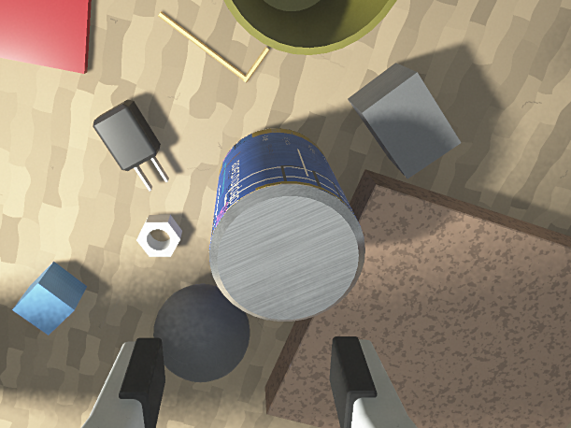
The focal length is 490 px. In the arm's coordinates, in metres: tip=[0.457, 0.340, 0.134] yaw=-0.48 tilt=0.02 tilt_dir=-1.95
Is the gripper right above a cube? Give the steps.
Cube: pixel (50, 298)
Where the gripper would land: (245, 212)
Gap right in the picture: about -0.133 m
Gap up in the picture: about -0.096 m
Picture right, in the arm's axes = (cos(yaw), sin(yaw)) = (cos(-0.48), sin(-0.48)) = (0.887, -0.462)
Picture up, in the arm's axes = (-sin(yaw), cos(yaw)) = (0.462, 0.887)
Move = gap right * picture right + gap up * picture up = -0.133 * (0.887, -0.462) + (-0.096) * (0.462, 0.887) = (-0.162, -0.024) m
Target = tip + move = (0.457, 0.340) + (-0.162, -0.024) = (0.295, 0.316) m
Distance to move = sqrt((-0.162)^2 + (-0.024)^2) = 0.164 m
Lined up (within 0.02 m)? 0.164 >= 0.02, so no
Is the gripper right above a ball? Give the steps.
Ball: pixel (201, 334)
Where the gripper would land: (245, 212)
Gap right in the picture: about -0.029 m
Gap up in the picture: about -0.104 m
Picture right, in the arm's axes = (cos(yaw), sin(yaw)) = (cos(-0.48), sin(-0.48)) = (0.887, -0.462)
Picture up, in the arm's axes = (-sin(yaw), cos(yaw)) = (0.462, 0.887)
Move = gap right * picture right + gap up * picture up = -0.029 * (0.887, -0.462) + (-0.104) * (0.462, 0.887) = (-0.074, -0.079) m
Target = tip + move = (0.457, 0.340) + (-0.074, -0.079) = (0.383, 0.261) m
Distance to move = sqrt((-0.074)^2 + (-0.079)^2) = 0.108 m
Lined up (within 0.02 m)? 0.108 >= 0.02, so no
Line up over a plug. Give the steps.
Plug: pixel (129, 138)
Where the gripper would land: (245, 212)
Gap right in the picture: about -0.069 m
Gap up in the picture: about 0.010 m
Picture right, in the arm's axes = (cos(yaw), sin(yaw)) = (cos(-0.48), sin(-0.48)) = (0.887, -0.462)
Picture up, in the arm's axes = (-sin(yaw), cos(yaw)) = (0.462, 0.887)
Move = gap right * picture right + gap up * picture up = -0.069 * (0.887, -0.462) + 0.010 * (0.462, 0.887) = (-0.057, 0.041) m
Target = tip + move = (0.457, 0.340) + (-0.057, 0.041) = (0.400, 0.381) m
Distance to move = sqrt((-0.057)^2 + 0.041^2) = 0.070 m
Lined up already (within 0.02 m)? 0.070 >= 0.02, so no
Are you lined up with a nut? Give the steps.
Nut: pixel (155, 245)
Where the gripper would land: (245, 212)
Gap right in the picture: about -0.062 m
Gap up in the picture: about -0.069 m
Picture right, in the arm's axes = (cos(yaw), sin(yaw)) = (cos(-0.48), sin(-0.48)) = (0.887, -0.462)
Picture up, in the arm's axes = (-sin(yaw), cos(yaw)) = (0.462, 0.887)
Move = gap right * picture right + gap up * picture up = -0.062 * (0.887, -0.462) + (-0.069) * (0.462, 0.887) = (-0.087, -0.033) m
Target = tip + move = (0.457, 0.340) + (-0.087, -0.033) = (0.370, 0.307) m
Distance to move = sqrt((-0.087)^2 + (-0.033)^2) = 0.093 m
Lined up (within 0.02 m)? 0.093 >= 0.02, so no
